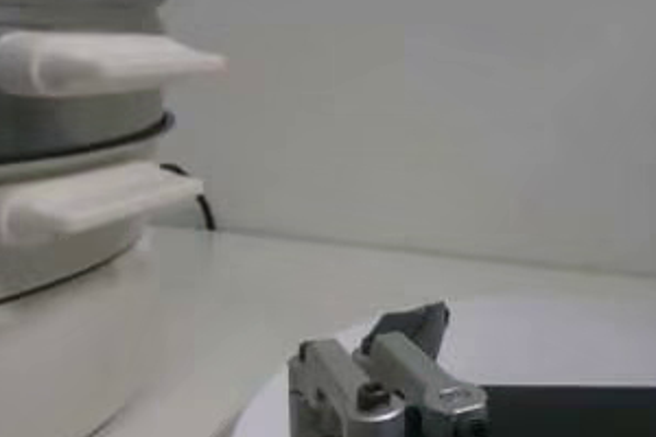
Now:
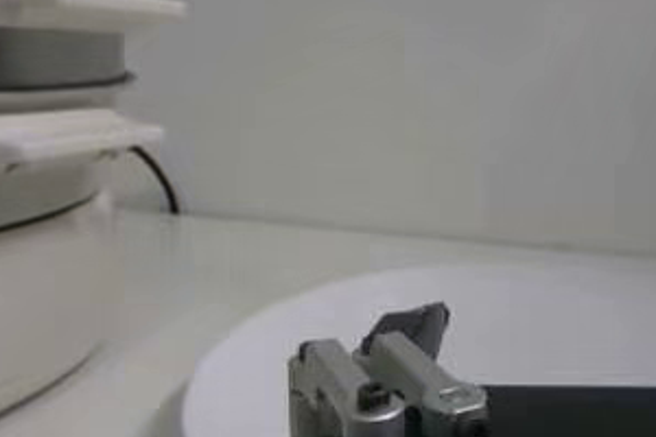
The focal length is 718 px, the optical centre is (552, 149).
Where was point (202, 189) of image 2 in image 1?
[237, 205]
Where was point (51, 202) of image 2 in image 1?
[95, 256]
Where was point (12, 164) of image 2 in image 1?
[59, 233]
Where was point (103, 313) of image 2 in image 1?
[144, 355]
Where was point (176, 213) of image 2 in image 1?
[212, 230]
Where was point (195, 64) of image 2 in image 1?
[230, 83]
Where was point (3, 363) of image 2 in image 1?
[50, 416]
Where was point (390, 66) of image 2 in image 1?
[421, 88]
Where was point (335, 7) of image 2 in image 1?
[367, 28]
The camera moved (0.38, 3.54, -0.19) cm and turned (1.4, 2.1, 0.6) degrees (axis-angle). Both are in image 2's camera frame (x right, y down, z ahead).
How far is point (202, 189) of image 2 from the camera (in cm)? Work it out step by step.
In image 1: (237, 205)
Lens distortion: small
Without the rotation = (237, 205) rotated by (-1.4, -2.1, -0.6) degrees = (205, 227)
Disparity in y = 227 - 189 = 38 px
Pixels from centre = 227 - 149 = 78 px
Depth = (focal length * move down - pixels from centre * move ahead) / disparity = (718 * 3.54 - 78 * (-0.19)) / 38 = (2541.72 - (-14.82)) / 38 = 2556.54 / 38 = 67.3 cm
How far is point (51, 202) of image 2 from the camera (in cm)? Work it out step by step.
In image 1: (95, 256)
Lens distortion: small
Without the rotation = (95, 256) rotated by (-1.4, -2.1, -0.6) degrees = (56, 282)
Disparity in y = 282 - 202 = 80 px
Pixels from centre = 282 - 149 = 133 px
Depth = (focal length * move down - pixels from centre * move ahead) / disparity = (718 * 3.54 - 133 * (-0.19)) / 80 = (2541.72 - (-25.27)) / 80 = 2566.99 / 80 = 32.1 cm
